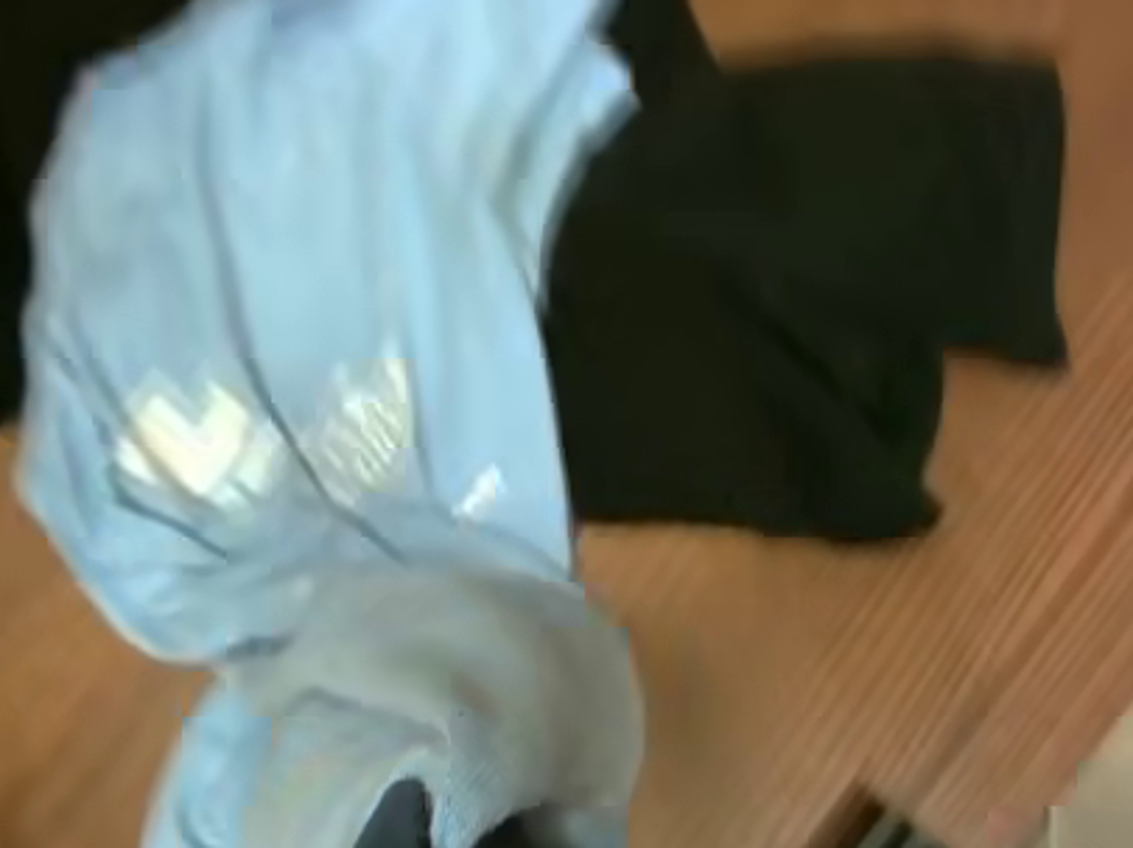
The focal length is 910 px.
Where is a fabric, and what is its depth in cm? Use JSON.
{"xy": [323, 152], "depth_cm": 44.7}
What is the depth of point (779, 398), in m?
0.40
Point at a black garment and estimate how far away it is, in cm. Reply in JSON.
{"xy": [807, 239], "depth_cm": 40.5}
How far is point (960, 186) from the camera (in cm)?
40.2
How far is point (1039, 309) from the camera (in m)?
0.40
